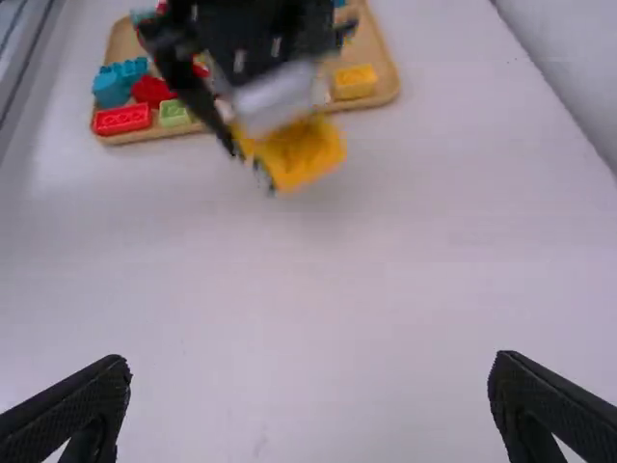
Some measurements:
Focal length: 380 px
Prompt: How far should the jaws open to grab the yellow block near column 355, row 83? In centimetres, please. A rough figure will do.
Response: I'd say 5 centimetres.

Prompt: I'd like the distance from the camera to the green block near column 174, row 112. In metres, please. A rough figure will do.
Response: About 0.44 metres from the camera.

